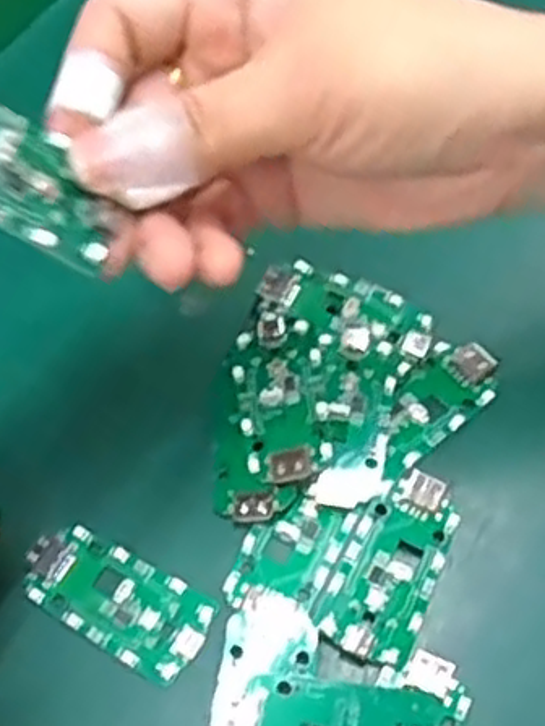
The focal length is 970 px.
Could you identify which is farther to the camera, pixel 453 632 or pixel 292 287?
pixel 292 287

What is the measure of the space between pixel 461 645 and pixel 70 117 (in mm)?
195

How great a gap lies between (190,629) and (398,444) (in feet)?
0.32

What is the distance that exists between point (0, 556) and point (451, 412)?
166 millimetres

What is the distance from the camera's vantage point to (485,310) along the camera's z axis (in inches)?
14.28

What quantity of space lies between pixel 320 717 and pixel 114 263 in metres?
0.15

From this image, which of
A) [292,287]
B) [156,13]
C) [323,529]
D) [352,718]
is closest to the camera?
[156,13]

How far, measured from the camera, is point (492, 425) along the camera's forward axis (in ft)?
1.13

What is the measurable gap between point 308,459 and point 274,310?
0.211 ft

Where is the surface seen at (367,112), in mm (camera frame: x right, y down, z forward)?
(21, -56, 226)

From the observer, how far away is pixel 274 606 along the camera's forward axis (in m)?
0.30

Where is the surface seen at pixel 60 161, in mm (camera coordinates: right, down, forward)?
(-49, -46, 228)

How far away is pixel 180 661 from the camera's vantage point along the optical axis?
0.990 feet

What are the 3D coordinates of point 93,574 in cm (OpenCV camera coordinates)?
(-5.9, 7.0, 31.4)

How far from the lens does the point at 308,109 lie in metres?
0.22

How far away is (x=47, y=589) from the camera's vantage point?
310mm

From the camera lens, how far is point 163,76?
25.6 centimetres

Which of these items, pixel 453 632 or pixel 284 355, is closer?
pixel 453 632

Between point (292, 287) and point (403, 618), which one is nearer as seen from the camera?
point (403, 618)

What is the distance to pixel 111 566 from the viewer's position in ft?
1.03

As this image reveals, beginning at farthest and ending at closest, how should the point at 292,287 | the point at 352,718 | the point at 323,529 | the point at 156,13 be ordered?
the point at 292,287
the point at 323,529
the point at 352,718
the point at 156,13

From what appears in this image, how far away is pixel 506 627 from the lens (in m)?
0.31

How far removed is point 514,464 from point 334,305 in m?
0.09
